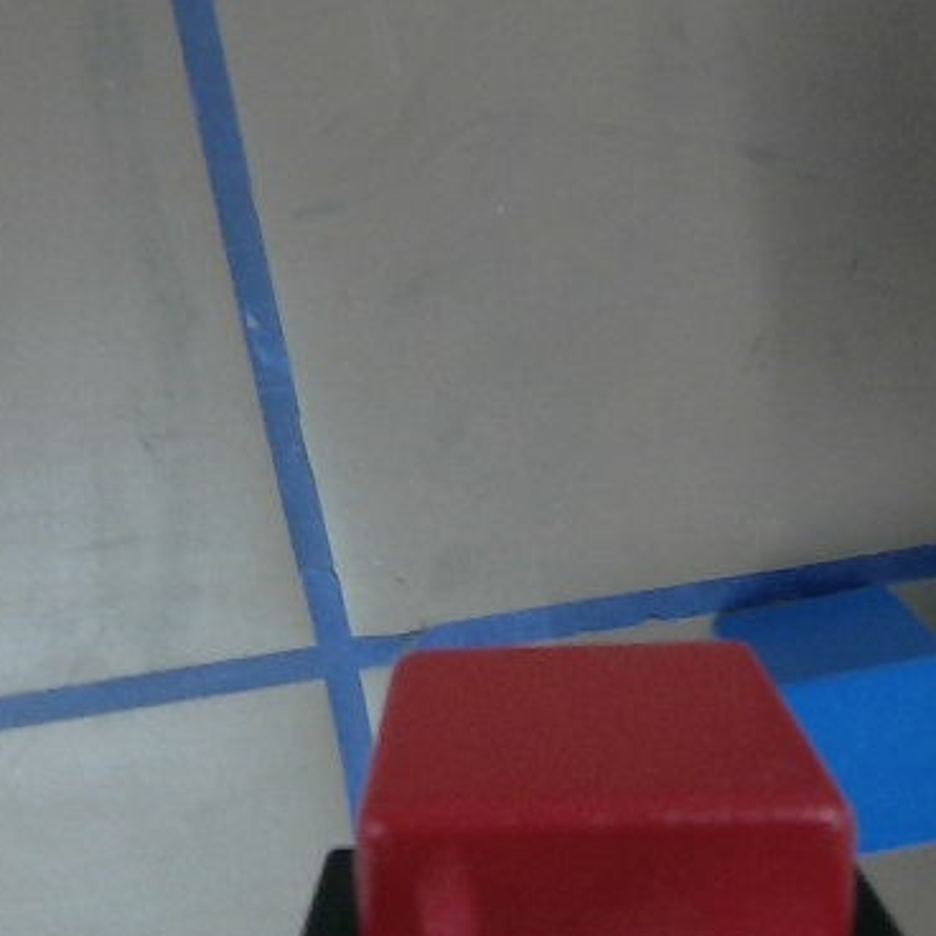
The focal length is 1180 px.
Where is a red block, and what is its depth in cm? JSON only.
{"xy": [606, 845], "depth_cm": 11.9}
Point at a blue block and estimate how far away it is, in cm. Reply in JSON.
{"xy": [866, 680], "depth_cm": 27.5}
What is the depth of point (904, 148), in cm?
29.4
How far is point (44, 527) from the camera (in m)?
0.32
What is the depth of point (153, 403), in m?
0.31
